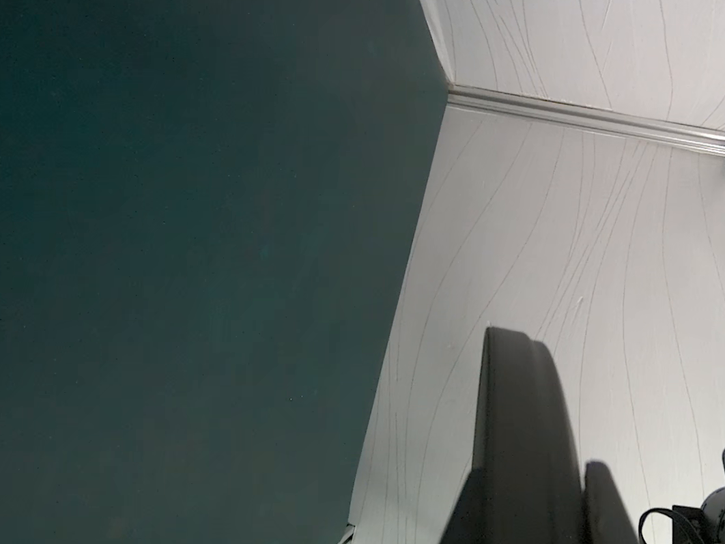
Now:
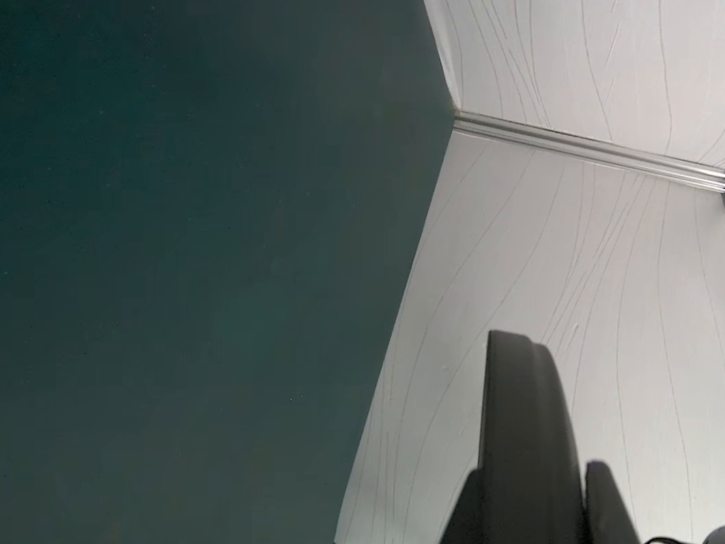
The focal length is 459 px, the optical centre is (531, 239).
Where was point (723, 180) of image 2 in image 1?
out of view
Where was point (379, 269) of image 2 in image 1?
[377, 251]
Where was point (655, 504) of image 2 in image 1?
[665, 471]
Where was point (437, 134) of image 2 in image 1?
[431, 110]
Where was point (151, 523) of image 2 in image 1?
[153, 520]
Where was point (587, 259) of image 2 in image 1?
[590, 231]
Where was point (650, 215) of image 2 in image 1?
[652, 183]
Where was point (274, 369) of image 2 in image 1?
[272, 358]
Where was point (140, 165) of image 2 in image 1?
[106, 151]
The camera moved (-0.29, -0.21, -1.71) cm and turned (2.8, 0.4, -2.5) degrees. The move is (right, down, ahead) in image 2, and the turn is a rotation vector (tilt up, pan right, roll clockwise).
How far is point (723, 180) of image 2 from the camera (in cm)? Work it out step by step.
Match in image 1: out of view, so can't triangulate
Depth ≈ 85.6 cm
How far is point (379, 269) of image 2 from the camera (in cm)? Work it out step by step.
Match in image 1: (377, 251)
Lens distortion: small
Without the rotation = (377, 251) rotated by (-2.8, -0.4, 2.5) degrees = (372, 267)
Disparity in x = 372 − 379 = -7 px, too small to triangulate
Depth ≈ 65.5 cm
